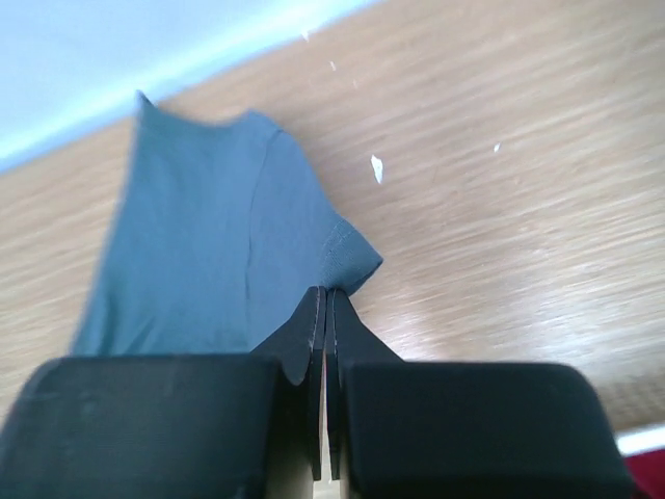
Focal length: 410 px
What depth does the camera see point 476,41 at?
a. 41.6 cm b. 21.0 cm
a.
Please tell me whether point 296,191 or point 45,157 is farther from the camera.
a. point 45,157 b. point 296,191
a.
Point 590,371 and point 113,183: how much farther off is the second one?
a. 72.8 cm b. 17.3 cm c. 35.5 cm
b.
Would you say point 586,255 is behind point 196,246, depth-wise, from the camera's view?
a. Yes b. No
b.
